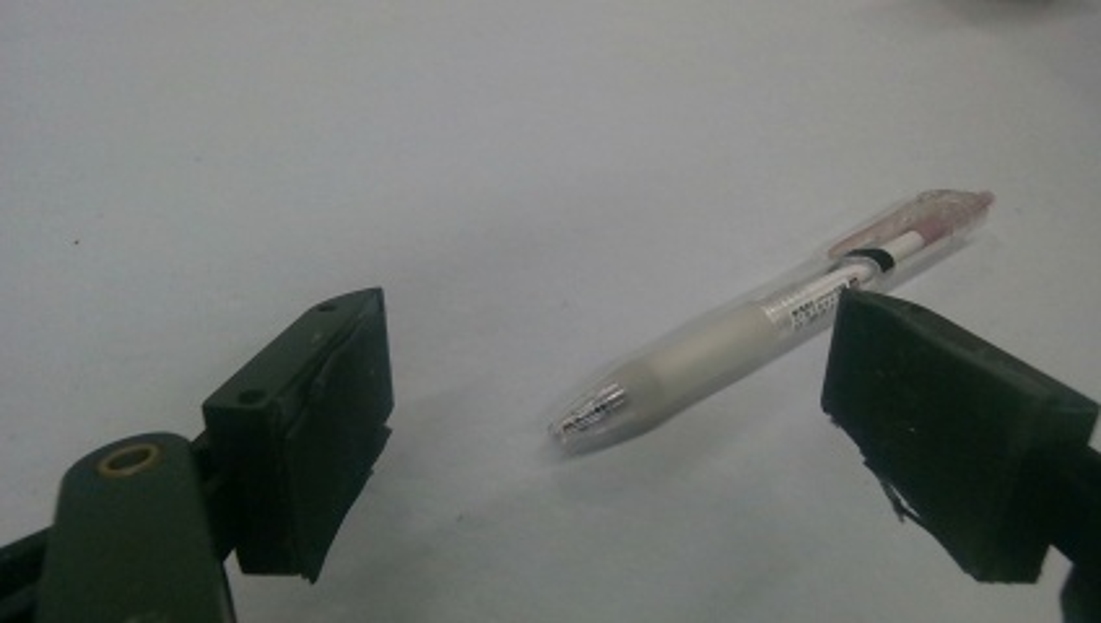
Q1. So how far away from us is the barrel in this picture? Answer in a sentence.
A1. The barrel lies at roughly 13.2 centimetres from the camera.

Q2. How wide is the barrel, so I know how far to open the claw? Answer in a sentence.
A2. Width-wise, the barrel comes in at 1.8 centimetres.

